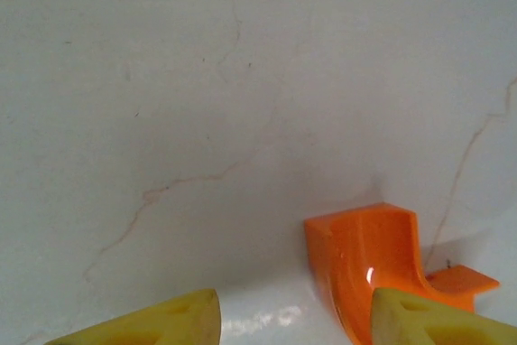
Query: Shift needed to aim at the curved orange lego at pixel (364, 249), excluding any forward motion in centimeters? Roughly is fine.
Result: 2 cm to the right, 0 cm up.
